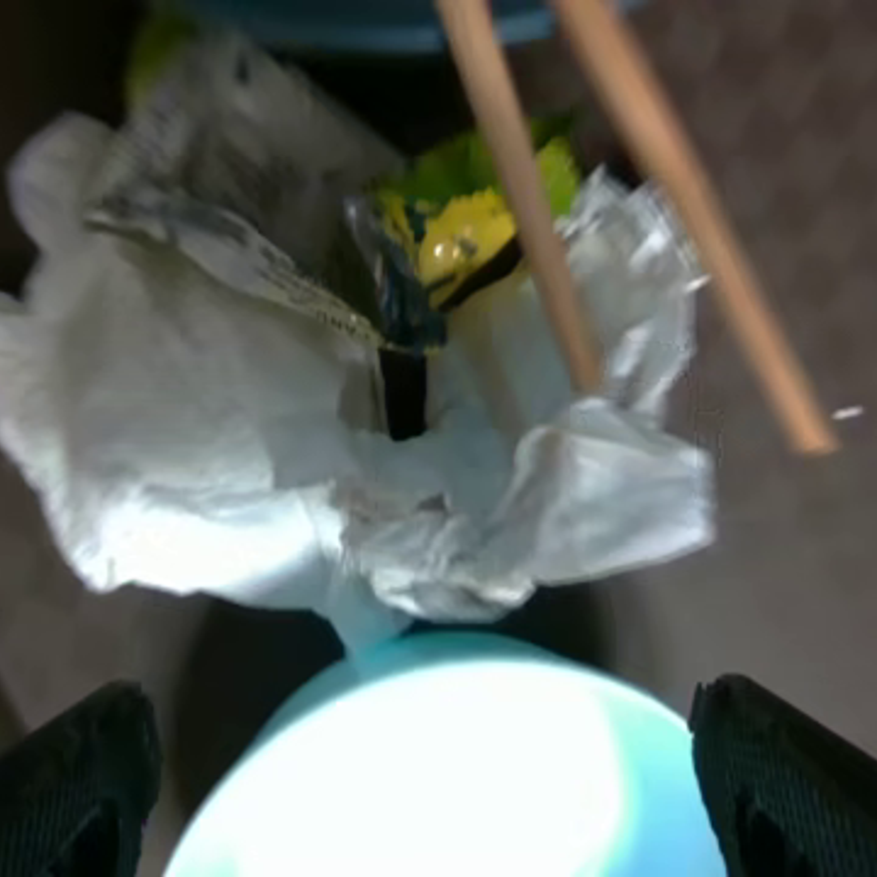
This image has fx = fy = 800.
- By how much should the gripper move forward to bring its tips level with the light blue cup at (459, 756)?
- Approximately 60 millimetres
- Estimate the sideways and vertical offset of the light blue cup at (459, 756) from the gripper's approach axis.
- 10 millimetres to the right; 73 millimetres down
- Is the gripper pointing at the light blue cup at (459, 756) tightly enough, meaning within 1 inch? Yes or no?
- No
